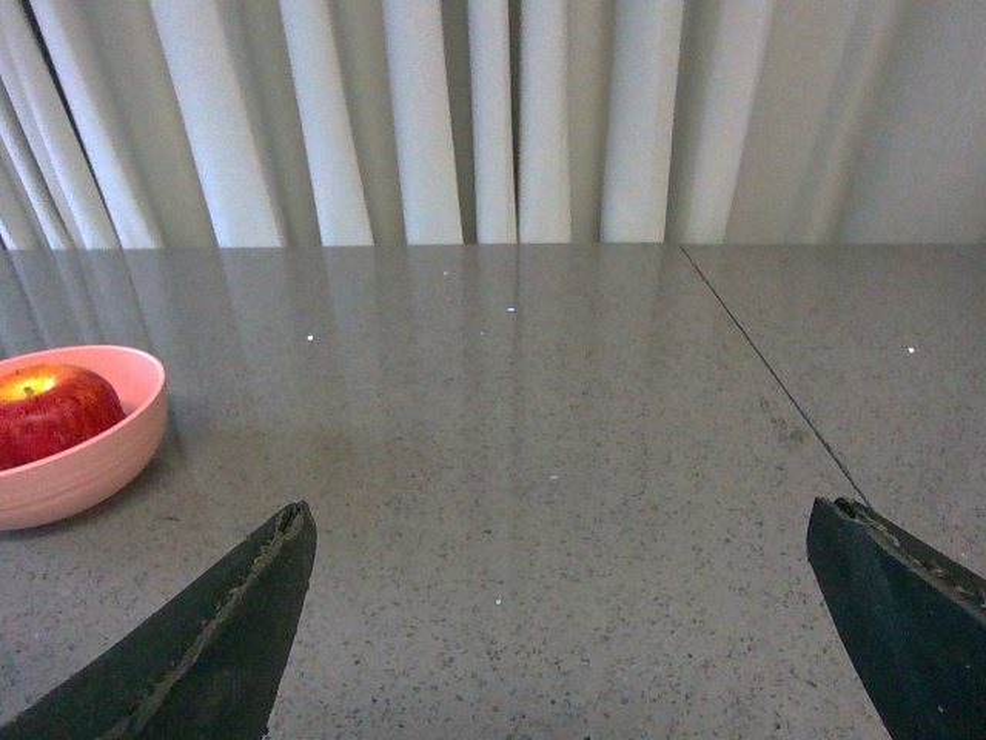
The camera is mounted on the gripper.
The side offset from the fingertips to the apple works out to 23 cm left.
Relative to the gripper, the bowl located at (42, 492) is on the left.
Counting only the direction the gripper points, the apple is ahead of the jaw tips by 18 cm.
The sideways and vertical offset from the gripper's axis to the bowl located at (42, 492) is 21 cm left and 11 cm down.
